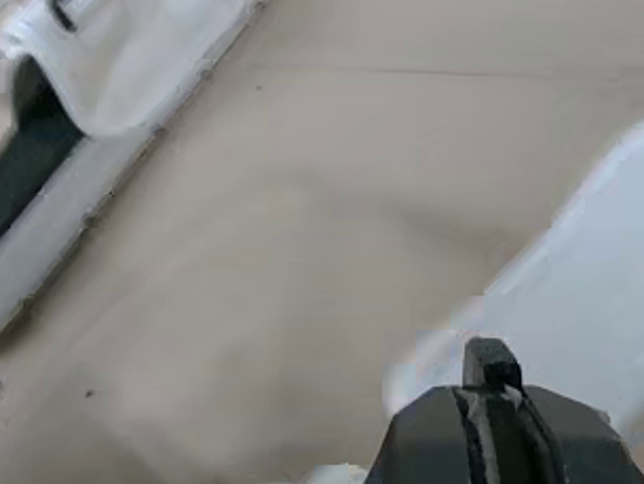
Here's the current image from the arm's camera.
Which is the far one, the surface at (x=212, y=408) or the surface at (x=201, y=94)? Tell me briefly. The surface at (x=201, y=94) lies farther out.
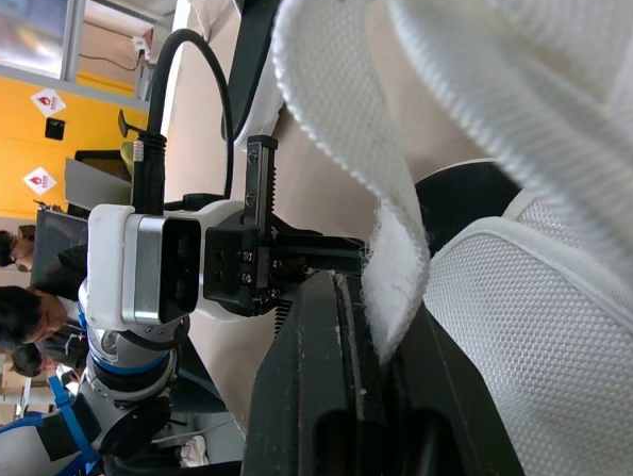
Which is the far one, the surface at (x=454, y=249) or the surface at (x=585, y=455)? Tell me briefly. The surface at (x=454, y=249) lies farther out.
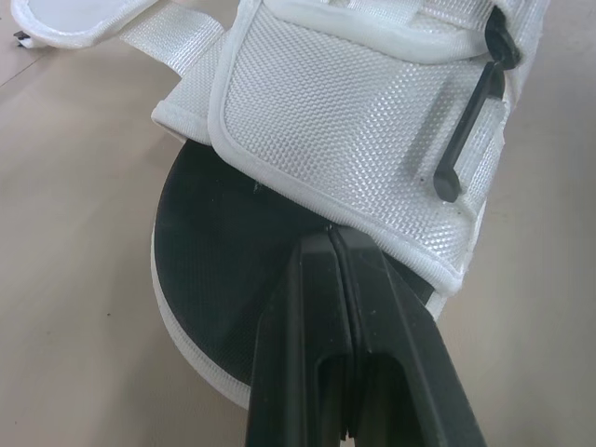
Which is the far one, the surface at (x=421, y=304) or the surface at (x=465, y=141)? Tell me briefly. The surface at (x=465, y=141) lies farther out.
